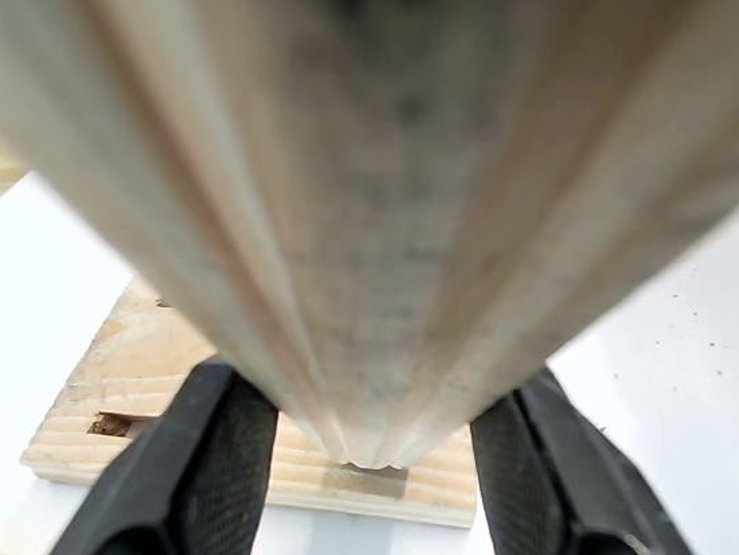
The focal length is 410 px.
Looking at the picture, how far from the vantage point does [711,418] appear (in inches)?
8.43

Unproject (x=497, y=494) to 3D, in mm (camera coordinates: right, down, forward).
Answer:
(22, 38, 69)

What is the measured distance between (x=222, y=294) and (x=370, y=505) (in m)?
0.164

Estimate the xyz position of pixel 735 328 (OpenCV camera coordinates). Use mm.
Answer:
(219, 31, 248)

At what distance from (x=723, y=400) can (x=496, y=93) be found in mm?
272

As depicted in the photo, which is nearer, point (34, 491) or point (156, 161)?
point (156, 161)

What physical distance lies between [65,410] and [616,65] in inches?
10.98

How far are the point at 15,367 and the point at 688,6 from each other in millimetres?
371

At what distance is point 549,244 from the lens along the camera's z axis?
0.042 metres

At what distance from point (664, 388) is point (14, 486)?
0.368 metres

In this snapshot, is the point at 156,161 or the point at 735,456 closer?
the point at 156,161

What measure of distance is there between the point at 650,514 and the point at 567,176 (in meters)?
0.047

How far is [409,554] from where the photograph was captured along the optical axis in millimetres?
181

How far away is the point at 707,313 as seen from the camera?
10.10 inches

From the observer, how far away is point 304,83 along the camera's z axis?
1.26 inches

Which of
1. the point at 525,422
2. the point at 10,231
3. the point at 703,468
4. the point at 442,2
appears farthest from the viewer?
the point at 10,231

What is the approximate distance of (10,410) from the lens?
25.3 cm

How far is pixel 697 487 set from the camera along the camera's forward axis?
0.193 meters

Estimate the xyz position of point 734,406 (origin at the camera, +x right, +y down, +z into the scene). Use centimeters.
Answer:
(19.4, 6.8, 21.7)

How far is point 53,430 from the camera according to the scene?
0.213 meters

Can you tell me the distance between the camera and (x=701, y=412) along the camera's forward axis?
0.711 feet

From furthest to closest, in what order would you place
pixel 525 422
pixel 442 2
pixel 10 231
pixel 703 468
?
pixel 10 231 → pixel 703 468 → pixel 525 422 → pixel 442 2

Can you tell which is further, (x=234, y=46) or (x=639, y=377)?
(x=639, y=377)
